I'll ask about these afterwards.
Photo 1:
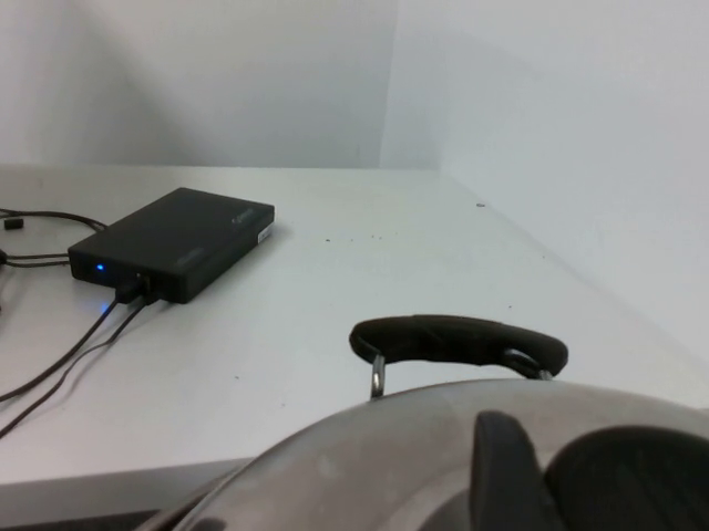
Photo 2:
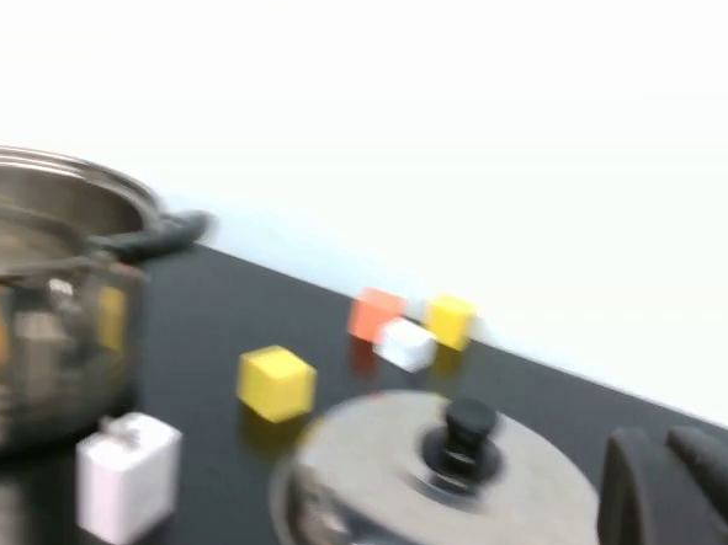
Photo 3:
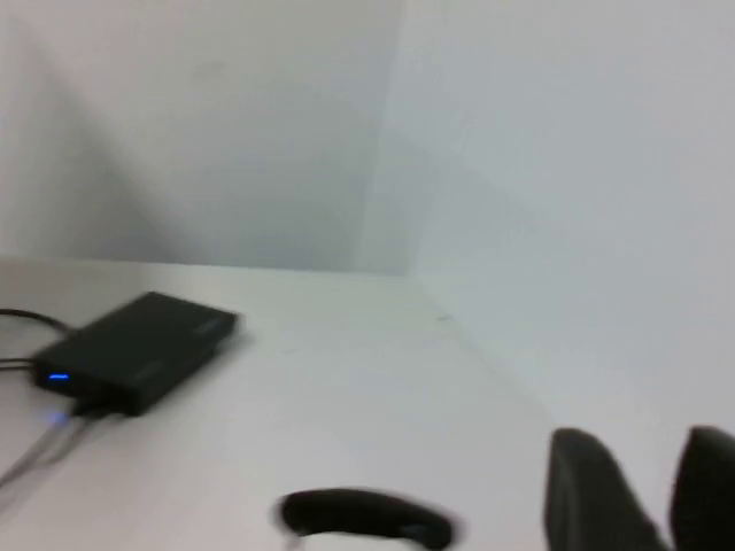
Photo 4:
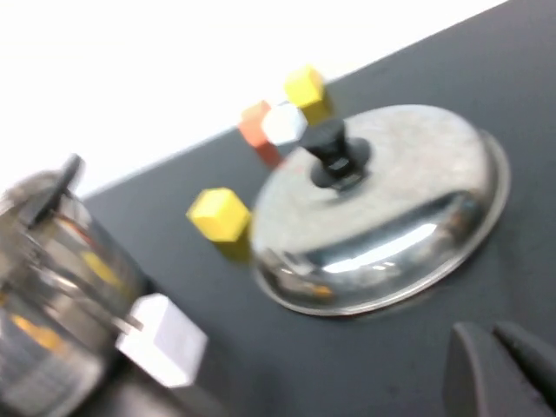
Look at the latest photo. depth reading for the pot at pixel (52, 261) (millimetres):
414
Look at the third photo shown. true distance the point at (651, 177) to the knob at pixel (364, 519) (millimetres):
427
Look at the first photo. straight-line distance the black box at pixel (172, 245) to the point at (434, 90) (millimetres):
517
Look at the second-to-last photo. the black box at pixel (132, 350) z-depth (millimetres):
653
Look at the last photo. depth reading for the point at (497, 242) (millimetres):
351
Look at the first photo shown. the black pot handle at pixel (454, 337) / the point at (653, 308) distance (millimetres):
417
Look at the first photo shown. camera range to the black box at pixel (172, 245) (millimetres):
609
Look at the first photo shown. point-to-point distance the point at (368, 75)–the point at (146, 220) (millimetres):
548
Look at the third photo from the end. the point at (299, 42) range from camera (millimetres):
705
